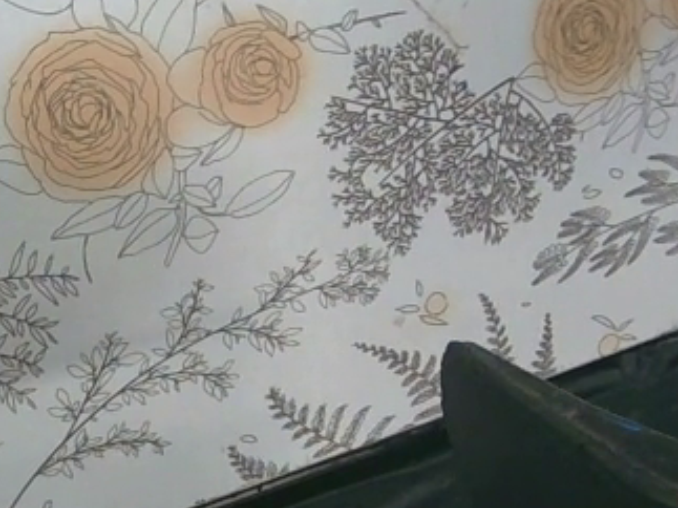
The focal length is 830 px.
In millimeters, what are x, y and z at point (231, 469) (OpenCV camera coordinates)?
(-30, 61, 231)

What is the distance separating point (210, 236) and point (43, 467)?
0.074 meters

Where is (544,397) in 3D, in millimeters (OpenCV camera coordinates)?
(27, 19, 117)

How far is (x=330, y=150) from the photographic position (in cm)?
22.0

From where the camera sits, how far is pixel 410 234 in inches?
9.42

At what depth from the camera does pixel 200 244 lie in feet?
0.686

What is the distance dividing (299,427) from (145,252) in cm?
7.2

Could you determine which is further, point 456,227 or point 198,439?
point 456,227

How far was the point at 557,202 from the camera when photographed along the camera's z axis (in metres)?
0.262

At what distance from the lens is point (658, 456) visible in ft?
0.317

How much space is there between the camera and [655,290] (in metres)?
0.293

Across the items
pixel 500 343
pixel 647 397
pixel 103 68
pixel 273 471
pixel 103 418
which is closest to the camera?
pixel 103 68

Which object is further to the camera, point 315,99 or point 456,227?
point 456,227

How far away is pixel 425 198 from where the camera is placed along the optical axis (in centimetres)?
23.9

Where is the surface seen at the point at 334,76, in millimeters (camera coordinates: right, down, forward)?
(-2, -46, 215)

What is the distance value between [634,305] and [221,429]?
0.484 feet

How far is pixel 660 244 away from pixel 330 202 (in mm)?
124

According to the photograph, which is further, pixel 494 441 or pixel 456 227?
pixel 456 227

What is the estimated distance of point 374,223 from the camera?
233 mm

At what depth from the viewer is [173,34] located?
0.192m

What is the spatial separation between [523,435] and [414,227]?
0.127 m

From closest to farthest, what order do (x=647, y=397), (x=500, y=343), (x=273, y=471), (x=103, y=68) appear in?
(x=103, y=68) → (x=273, y=471) → (x=500, y=343) → (x=647, y=397)

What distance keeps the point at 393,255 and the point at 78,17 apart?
10.8cm
